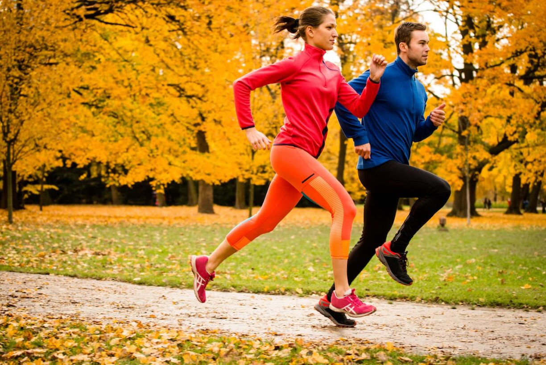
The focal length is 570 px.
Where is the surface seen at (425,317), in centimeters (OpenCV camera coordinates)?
(139, 123, 517)

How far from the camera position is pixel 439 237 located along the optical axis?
16.7 metres

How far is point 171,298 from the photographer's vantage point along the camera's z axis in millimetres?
5973

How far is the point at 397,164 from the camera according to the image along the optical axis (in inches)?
171

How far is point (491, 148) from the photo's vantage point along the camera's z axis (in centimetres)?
2738

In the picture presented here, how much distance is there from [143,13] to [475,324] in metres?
14.6

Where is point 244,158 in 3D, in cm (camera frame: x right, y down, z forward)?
(-120, -102, 2392)

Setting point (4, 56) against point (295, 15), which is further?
point (295, 15)

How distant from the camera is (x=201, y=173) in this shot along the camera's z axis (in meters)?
23.4

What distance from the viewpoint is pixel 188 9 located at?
50.3 feet

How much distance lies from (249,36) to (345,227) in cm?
1573

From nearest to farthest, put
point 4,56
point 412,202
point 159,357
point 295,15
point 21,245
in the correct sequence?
point 159,357 → point 21,245 → point 4,56 → point 295,15 → point 412,202

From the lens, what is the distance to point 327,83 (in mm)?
4258

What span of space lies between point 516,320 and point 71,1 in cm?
1326

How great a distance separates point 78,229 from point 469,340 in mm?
12986

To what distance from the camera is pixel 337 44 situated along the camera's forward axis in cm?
2320

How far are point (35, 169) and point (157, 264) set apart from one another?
18.0 m

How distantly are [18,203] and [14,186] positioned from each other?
4759mm

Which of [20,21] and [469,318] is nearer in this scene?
[469,318]

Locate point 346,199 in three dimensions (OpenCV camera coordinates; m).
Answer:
(0.54, 0.13, 4.18)

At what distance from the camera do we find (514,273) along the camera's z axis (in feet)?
30.0

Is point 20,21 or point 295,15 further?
point 295,15

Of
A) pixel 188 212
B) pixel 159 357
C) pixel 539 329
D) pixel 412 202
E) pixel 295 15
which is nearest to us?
pixel 159 357
